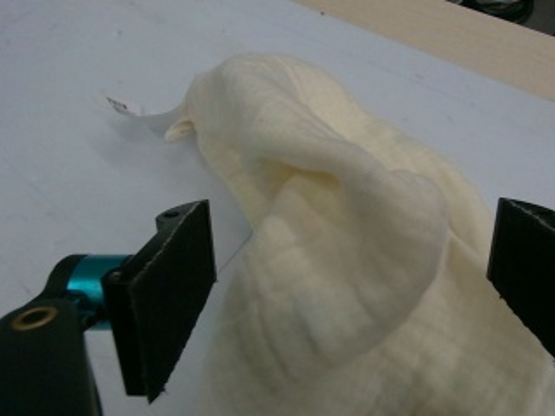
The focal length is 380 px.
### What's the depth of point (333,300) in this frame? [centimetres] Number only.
10.4

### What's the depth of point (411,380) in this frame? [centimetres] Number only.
12.7

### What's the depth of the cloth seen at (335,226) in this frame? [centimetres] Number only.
11.2

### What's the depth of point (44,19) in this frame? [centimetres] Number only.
31.2

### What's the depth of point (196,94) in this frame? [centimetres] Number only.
18.4

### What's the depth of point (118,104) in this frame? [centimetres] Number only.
23.6

